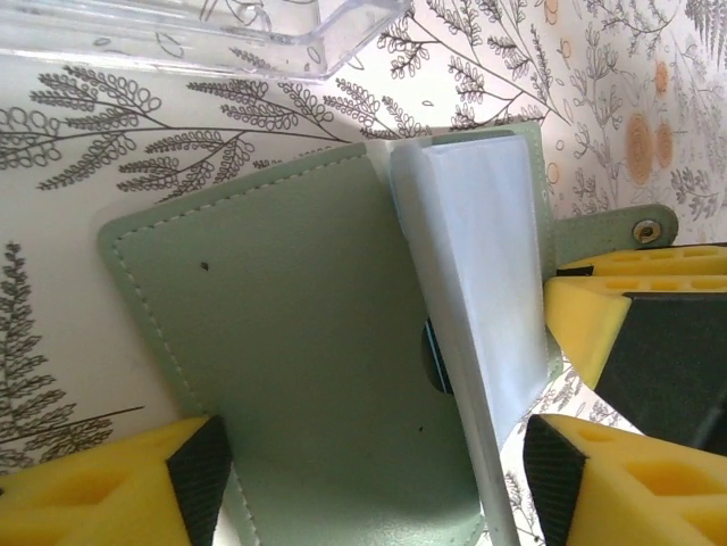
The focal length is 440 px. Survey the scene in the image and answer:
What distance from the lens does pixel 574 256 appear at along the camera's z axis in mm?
183

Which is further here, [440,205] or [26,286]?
[440,205]

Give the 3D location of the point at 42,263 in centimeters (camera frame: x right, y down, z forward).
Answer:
(-5.7, -0.2, 7.7)

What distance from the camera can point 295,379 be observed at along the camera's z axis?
10.1 centimetres

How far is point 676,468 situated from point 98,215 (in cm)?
10.7

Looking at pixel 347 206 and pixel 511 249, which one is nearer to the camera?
pixel 347 206

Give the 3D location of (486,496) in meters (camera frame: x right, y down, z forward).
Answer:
(0.032, 0.060, 0.118)

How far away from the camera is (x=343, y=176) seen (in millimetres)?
109

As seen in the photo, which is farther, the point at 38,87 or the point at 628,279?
the point at 628,279

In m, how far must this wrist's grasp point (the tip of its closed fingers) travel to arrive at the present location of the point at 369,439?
0.020

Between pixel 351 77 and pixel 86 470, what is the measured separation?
0.104m

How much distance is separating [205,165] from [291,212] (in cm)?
2.1

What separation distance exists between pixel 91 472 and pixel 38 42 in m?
0.072

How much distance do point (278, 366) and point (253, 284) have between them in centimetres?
1.9

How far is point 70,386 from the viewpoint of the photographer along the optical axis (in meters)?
0.080

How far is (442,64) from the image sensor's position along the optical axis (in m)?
0.140

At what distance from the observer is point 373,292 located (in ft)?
0.368

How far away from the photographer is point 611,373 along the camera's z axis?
144 millimetres

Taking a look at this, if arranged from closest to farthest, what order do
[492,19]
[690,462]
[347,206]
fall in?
[690,462]
[347,206]
[492,19]

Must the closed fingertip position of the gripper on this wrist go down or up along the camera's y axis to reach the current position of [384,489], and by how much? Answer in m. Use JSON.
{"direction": "down", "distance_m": 0.022}

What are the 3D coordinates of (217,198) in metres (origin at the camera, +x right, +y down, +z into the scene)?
(-0.032, -0.016, 0.093)

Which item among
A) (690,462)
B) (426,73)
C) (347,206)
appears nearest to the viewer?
(690,462)

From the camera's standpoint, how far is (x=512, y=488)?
6.90 inches

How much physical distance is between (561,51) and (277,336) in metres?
0.173

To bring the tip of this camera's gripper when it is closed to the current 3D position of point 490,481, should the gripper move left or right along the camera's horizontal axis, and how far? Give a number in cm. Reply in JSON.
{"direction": "right", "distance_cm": 3.1}

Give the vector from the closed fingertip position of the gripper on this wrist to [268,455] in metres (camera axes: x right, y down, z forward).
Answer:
(-0.024, 0.006, 0.005)

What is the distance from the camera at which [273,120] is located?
0.103 m
